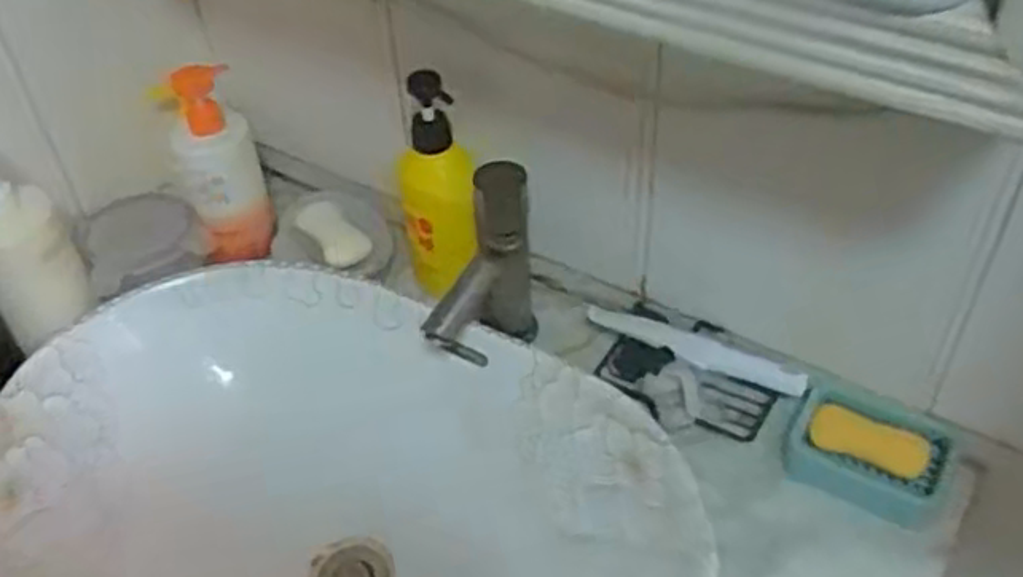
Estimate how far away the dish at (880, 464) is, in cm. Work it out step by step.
Opposite edges: (791, 420), (947, 489)
True size ≈ 13.4 cm
Size in the image = sqrt((947 - 791)^2 + (489 - 420)^2) = 171 px
Focal length ≈ 1010 px
Distance from the camera = focal length * true size / size in the image = 1010 * 13.4 / 171 = 79.1 cm
